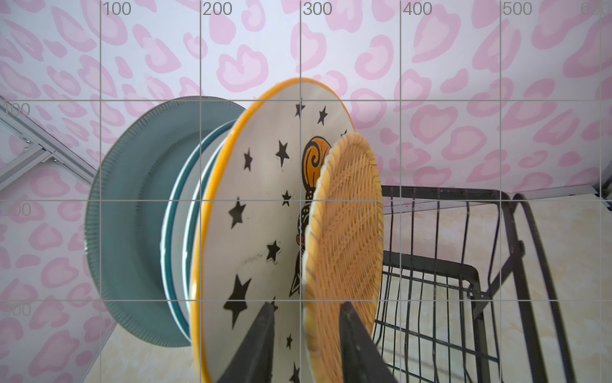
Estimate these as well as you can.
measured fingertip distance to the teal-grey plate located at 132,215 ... 14.4 cm.
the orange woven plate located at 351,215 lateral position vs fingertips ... 4.2 cm right.
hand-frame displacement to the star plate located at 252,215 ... 2.7 cm left / 2.4 cm up / 3.8 cm forward.
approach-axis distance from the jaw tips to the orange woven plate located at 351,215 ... 9.2 cm.
